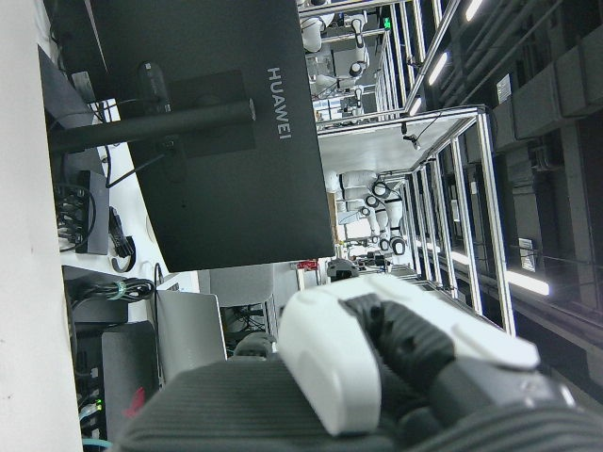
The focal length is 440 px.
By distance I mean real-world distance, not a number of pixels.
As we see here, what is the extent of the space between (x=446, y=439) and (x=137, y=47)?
754mm

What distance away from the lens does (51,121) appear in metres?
0.65

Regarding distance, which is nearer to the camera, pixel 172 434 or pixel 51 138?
pixel 172 434

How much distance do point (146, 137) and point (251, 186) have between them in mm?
181

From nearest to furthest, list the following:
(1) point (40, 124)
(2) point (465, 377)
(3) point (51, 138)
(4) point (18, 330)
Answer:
(2) point (465, 377) → (4) point (18, 330) → (1) point (40, 124) → (3) point (51, 138)

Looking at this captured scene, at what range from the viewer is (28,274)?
0.51m

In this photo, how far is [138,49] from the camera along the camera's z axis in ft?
2.27

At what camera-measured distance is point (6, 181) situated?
0.49 meters

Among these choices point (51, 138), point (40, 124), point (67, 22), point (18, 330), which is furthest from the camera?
point (67, 22)

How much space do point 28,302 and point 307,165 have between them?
1.401 ft

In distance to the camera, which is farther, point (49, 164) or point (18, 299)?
point (49, 164)

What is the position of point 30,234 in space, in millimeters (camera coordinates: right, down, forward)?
(-324, 6, 519)

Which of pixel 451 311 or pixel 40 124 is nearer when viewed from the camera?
pixel 451 311

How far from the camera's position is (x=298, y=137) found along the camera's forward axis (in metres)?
0.69

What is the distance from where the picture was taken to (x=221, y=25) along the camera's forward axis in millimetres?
657

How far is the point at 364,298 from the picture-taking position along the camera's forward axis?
0.368 ft

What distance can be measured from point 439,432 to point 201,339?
0.87 metres

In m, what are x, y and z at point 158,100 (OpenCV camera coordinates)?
(-0.222, -0.199, 0.674)

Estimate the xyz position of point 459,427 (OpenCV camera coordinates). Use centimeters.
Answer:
(2.6, 3.3, 7.2)

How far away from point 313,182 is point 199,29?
29.1cm

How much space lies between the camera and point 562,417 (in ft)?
0.23

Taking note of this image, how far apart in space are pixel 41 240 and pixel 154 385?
423 mm

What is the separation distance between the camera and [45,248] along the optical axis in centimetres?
54.3
